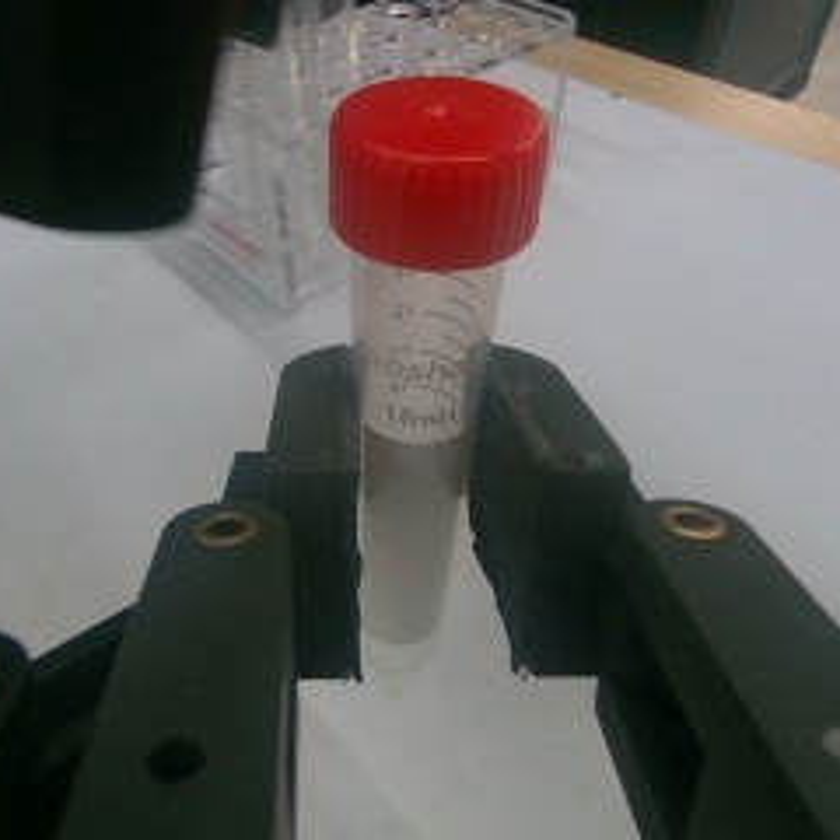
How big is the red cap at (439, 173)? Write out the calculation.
Actual span ≈ 1.7 cm
Edges: (334, 173), (544, 173)
Span in the image = 544 - 334 = 210 px
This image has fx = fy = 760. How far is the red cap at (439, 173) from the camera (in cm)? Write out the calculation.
Distance from the camera = focal length × actual span / span in the image = 760 × 1.7 / 210 = 6.2 cm
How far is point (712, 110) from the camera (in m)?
0.443
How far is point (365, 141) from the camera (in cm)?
6.0
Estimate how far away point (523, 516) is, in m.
0.075
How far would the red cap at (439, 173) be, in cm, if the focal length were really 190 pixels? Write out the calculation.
Distance from the camera = focal length × actual span / span in the image = 190 × 1.7 / 210 = 1.5 cm
